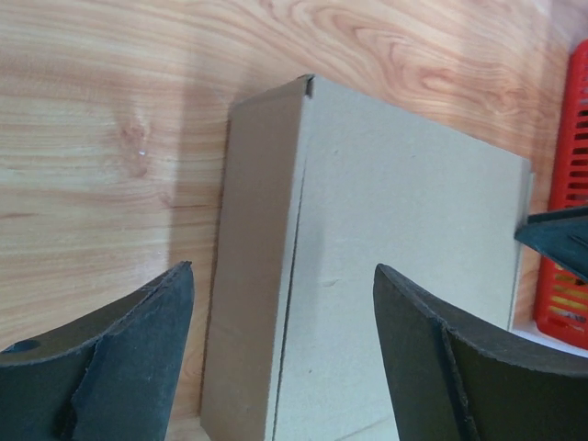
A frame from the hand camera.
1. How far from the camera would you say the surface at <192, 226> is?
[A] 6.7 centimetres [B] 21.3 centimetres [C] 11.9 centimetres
B
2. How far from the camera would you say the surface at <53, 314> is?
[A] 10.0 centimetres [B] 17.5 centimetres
B
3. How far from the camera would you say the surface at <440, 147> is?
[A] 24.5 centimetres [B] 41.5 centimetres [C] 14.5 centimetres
A
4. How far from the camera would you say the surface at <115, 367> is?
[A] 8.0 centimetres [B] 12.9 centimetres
A
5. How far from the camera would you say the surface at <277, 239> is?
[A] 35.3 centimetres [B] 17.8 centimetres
B
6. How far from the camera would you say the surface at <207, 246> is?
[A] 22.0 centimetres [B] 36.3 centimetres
A
